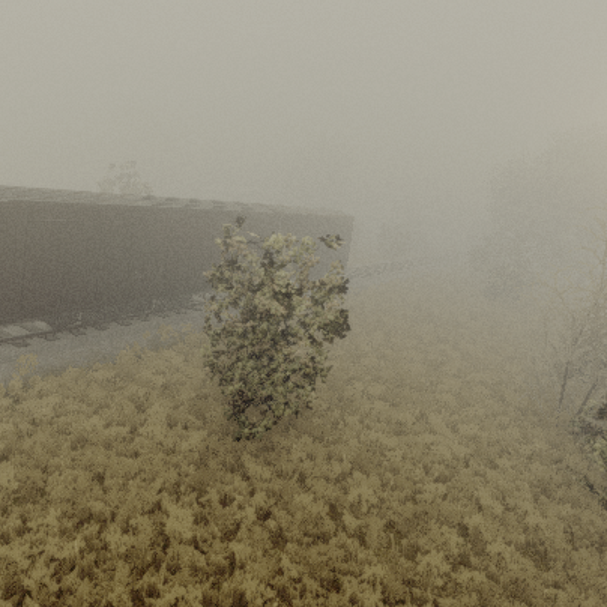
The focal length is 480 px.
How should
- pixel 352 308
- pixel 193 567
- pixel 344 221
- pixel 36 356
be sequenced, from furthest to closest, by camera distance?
pixel 344 221 > pixel 352 308 > pixel 36 356 > pixel 193 567

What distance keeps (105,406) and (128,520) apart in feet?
15.6

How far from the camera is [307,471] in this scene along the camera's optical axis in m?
12.0

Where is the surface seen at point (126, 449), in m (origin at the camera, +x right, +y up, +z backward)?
(-4.29, -3.46, -11.78)

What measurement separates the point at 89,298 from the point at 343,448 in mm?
9657

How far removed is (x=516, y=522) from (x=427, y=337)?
13035mm

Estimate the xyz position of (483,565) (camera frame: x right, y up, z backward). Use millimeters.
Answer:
(3334, -4882, -10345)

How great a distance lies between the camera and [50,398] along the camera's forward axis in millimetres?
12531

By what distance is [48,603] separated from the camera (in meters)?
7.66

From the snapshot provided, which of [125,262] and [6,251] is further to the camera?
[125,262]

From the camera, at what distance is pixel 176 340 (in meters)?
18.9

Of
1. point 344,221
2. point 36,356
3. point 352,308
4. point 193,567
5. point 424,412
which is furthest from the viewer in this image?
point 344,221

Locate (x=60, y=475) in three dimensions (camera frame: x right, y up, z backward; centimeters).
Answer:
(-529, -367, -1053)

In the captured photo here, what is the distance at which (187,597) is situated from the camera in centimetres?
789

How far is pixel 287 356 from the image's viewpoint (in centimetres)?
1251

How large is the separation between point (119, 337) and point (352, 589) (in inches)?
479

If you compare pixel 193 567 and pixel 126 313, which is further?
pixel 126 313

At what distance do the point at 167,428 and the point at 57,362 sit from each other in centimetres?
483

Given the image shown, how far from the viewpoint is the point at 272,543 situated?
1006 centimetres

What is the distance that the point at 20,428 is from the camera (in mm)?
11818

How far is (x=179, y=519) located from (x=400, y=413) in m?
7.92

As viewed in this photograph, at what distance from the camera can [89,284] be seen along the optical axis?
52.3ft

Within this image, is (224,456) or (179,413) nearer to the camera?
(224,456)
